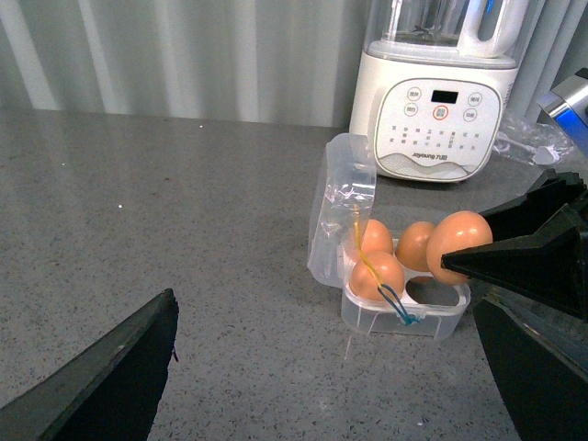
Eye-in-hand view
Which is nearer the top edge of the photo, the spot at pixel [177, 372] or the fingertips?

the fingertips

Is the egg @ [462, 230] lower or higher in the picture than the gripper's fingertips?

higher

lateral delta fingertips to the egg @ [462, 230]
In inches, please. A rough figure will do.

right: 4

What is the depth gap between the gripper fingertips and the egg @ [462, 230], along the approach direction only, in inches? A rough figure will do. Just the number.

6

